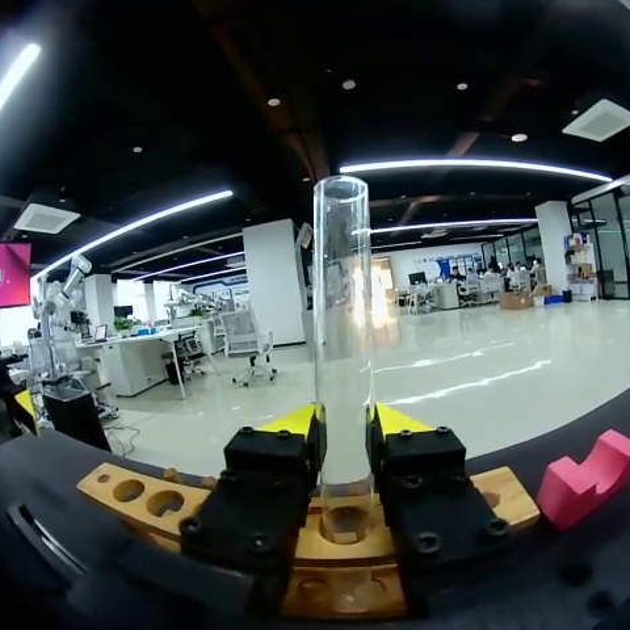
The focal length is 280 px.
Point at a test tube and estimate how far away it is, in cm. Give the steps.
Position in the image: (344, 328)
Opposite edges: (316, 360), (371, 359)
Apparent size = √((371 - 316)² + (360 - 359)²) = 55 px
Actual size ≈ 1.9 cm
Distance from the camera = focal length × actual size / apparent size = 280 × 1.9 / 55 = 9.7 cm
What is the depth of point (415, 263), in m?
5.544
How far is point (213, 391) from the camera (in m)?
2.784
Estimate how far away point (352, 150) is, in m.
3.214
